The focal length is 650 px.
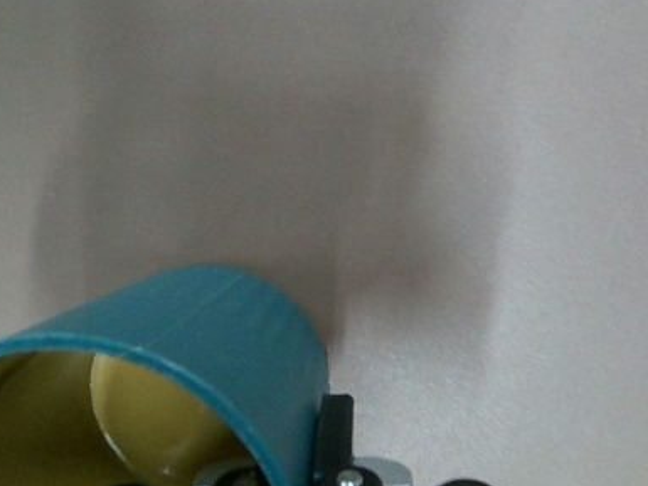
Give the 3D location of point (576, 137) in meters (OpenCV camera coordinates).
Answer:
(0.075, -0.032, 0.188)

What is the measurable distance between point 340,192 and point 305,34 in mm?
48

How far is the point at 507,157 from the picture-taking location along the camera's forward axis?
190mm

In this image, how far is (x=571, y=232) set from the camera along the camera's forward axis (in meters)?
0.191

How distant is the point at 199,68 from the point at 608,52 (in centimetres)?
12.1

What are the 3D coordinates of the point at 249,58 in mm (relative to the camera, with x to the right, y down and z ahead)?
(-22, -55, 191)

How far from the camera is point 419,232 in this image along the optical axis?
19.4 cm

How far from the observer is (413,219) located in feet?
0.634

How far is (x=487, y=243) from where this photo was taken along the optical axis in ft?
0.633

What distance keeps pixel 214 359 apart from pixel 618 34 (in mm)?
150

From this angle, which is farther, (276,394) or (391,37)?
(391,37)

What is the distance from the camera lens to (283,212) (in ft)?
0.641

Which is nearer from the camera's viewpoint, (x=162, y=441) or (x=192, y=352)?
(x=192, y=352)

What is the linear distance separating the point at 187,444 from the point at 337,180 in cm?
8.6

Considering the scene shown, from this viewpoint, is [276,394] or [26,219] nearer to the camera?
[276,394]

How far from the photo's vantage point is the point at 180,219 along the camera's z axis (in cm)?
19.7

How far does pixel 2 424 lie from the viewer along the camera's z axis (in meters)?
0.155

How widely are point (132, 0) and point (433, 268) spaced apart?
0.120 meters

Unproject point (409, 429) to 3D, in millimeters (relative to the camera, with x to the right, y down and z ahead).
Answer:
(26, 56, 200)

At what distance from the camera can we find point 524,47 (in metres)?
0.186

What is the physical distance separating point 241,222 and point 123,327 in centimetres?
8.0
